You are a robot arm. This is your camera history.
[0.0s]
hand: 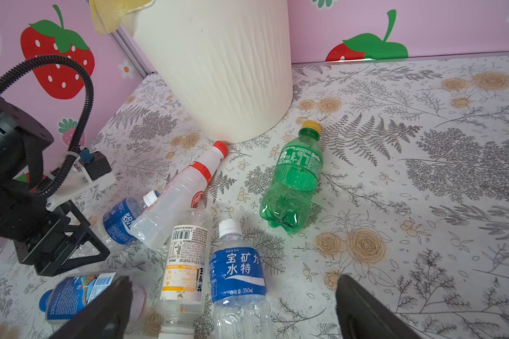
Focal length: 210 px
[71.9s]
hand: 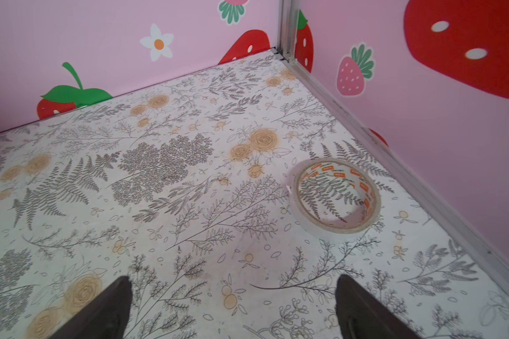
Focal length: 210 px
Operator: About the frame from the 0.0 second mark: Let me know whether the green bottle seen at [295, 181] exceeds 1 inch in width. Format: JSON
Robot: {"result": true}
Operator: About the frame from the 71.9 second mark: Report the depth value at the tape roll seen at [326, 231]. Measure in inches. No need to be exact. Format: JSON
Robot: {"result_in": 8}
